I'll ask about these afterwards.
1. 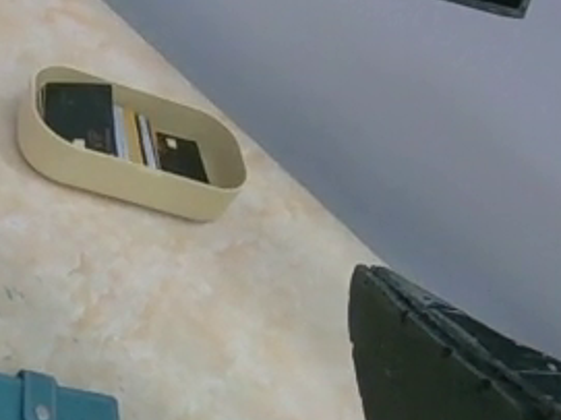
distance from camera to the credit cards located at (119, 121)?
28.4 inches
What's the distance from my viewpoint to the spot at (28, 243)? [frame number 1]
24.0 inches
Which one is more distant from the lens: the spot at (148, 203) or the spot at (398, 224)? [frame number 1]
The spot at (398, 224)
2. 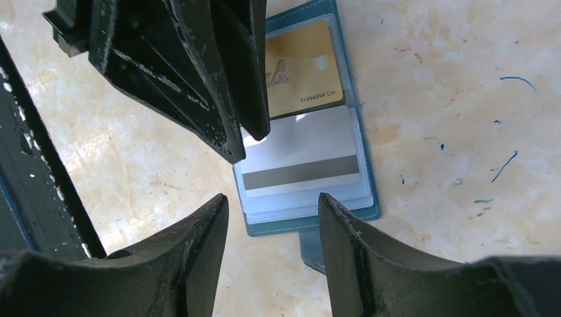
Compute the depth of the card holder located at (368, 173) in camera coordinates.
8.0 inches
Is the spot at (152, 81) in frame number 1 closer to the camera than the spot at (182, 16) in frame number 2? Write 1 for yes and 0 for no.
0
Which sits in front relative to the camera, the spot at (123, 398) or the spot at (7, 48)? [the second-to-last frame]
The spot at (123, 398)
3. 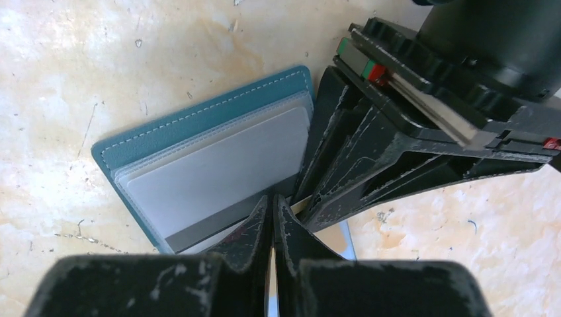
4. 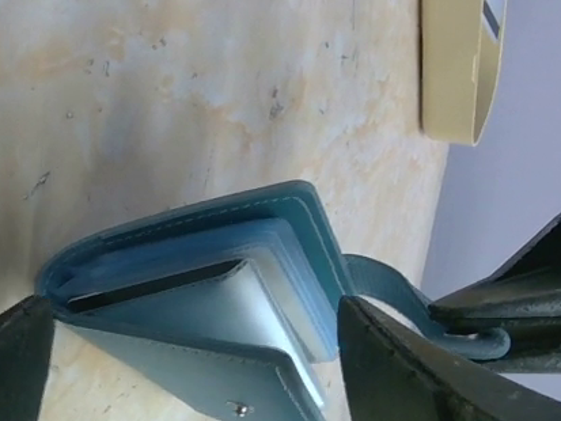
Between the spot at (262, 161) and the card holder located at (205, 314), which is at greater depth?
The spot at (262, 161)
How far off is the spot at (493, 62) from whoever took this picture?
22.4 inches
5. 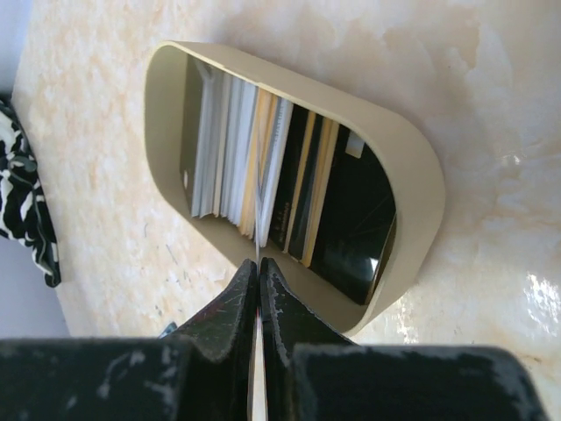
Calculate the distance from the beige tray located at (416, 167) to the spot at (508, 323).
3.0 inches
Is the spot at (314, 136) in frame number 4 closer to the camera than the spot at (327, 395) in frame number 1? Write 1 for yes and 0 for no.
1
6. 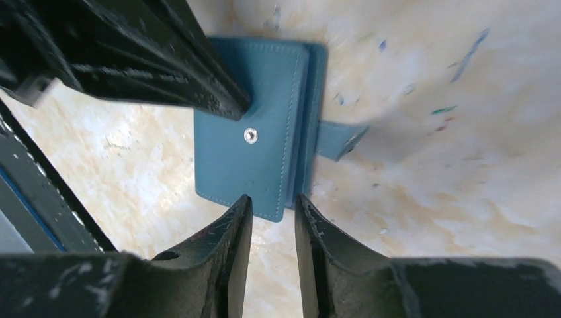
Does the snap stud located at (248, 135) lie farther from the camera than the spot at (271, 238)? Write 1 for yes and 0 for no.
0
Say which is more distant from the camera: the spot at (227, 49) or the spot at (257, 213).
The spot at (257, 213)
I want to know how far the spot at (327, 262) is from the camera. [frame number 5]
7.6 inches
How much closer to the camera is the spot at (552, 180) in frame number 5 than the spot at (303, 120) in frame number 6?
1.1 inches
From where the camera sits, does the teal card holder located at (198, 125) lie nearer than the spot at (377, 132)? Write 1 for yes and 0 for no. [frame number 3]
0
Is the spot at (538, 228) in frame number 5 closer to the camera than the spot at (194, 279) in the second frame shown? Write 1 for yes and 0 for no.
0
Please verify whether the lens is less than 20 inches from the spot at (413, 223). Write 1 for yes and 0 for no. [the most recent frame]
1
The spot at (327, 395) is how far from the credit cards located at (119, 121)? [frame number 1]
10.5 inches
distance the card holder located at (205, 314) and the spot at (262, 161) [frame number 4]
5.2 inches
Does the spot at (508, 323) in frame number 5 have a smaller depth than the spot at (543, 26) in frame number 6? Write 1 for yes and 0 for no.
0
